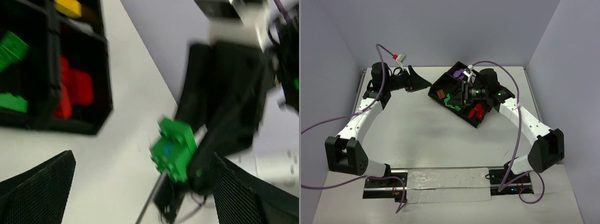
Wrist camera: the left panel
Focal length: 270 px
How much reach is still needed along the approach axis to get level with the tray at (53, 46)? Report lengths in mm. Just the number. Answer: 267
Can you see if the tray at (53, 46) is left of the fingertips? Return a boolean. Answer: true
